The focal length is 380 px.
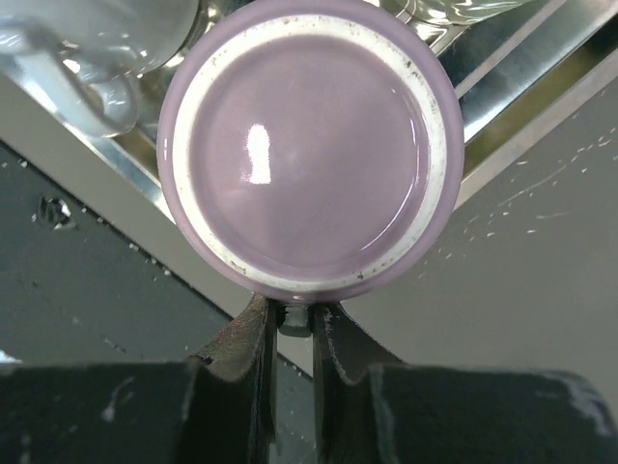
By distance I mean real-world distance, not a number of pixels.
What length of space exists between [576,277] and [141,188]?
0.249 meters

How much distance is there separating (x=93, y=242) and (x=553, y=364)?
29.2cm

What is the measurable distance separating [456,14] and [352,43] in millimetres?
114

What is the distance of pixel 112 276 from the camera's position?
0.723ft

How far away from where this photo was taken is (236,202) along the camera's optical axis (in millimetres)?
103

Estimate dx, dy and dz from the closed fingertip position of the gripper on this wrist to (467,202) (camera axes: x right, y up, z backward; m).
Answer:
(0.090, 0.038, -0.055)

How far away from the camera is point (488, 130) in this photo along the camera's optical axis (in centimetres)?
18.9

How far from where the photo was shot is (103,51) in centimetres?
14.7

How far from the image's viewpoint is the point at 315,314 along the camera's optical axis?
10.6cm

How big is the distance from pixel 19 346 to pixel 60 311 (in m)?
0.039

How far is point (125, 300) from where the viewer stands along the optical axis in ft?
0.739

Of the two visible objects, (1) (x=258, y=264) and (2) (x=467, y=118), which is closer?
(1) (x=258, y=264)

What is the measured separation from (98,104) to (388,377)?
0.176 meters

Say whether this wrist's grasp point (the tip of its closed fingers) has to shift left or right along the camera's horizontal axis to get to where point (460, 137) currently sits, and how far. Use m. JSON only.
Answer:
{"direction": "right", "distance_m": 0.042}

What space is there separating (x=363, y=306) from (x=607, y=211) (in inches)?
5.67

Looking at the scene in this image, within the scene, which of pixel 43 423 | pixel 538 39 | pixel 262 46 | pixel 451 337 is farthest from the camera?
pixel 451 337

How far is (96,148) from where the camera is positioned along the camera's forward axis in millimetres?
188

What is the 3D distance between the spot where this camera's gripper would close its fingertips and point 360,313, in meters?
0.092

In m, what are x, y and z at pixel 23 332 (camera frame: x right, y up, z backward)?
(-0.176, -0.060, -0.231)

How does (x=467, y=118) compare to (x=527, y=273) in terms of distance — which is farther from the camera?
(x=527, y=273)

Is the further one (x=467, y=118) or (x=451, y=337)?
(x=451, y=337)

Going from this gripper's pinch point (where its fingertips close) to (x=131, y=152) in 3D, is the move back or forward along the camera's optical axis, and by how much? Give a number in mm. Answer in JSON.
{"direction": "forward", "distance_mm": 42}

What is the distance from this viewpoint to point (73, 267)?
0.716 feet

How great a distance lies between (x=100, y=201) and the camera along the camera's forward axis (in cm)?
20.7

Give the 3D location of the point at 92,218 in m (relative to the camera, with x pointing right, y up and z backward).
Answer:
(-0.122, 0.009, -0.211)

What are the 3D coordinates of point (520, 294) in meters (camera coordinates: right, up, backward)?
(0.126, -0.035, -0.223)

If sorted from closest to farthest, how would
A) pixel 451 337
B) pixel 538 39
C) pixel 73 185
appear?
1. pixel 538 39
2. pixel 73 185
3. pixel 451 337
